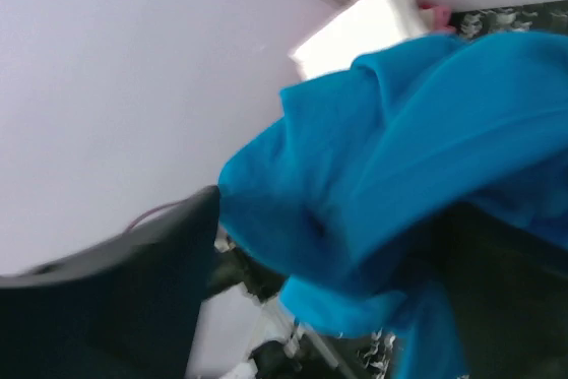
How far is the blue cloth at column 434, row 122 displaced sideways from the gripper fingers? 3.2cm right
